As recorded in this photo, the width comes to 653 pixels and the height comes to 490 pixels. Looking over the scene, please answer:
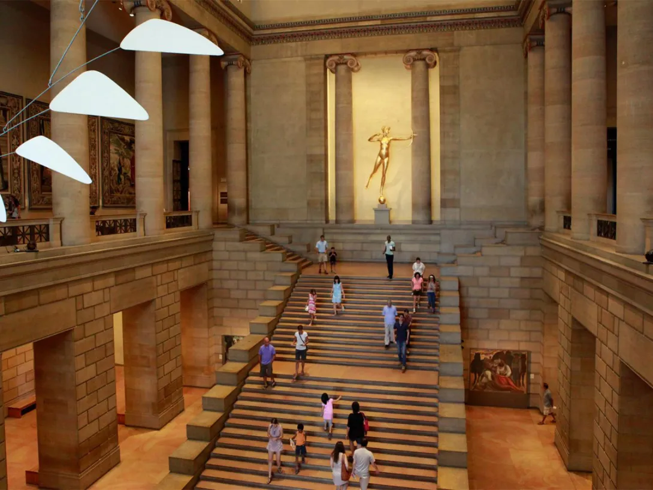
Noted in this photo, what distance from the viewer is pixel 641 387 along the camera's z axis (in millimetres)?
10273

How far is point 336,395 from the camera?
1427cm

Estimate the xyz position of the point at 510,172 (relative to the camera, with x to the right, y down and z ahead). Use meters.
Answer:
(7.87, -3.10, 23.73)

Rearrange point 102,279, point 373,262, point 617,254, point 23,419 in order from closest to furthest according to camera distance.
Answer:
point 617,254
point 102,279
point 23,419
point 373,262

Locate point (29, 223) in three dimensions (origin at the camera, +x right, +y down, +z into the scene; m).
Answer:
(-6.57, -0.47, 12.25)

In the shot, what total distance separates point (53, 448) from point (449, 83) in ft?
65.3

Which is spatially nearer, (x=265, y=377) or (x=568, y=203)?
(x=265, y=377)

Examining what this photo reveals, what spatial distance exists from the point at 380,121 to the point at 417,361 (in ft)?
46.6

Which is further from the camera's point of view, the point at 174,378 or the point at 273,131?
the point at 273,131

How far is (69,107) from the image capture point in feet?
19.0

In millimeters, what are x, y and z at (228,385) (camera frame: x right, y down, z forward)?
(-2629, 3771, 14859)

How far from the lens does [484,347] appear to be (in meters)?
18.5

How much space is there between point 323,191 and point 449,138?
19.7 ft

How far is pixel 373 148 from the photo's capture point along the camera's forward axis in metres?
26.5

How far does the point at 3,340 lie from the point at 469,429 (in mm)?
12316

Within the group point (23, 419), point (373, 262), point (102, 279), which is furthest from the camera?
point (373, 262)

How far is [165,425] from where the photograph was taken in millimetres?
16844

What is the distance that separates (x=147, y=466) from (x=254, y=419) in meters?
3.01

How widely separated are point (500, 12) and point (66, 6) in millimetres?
17010

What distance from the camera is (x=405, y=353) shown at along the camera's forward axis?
15.0 metres

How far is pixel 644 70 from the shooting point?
10.3 metres

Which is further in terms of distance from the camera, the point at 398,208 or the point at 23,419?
the point at 398,208

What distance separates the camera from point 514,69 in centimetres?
2341
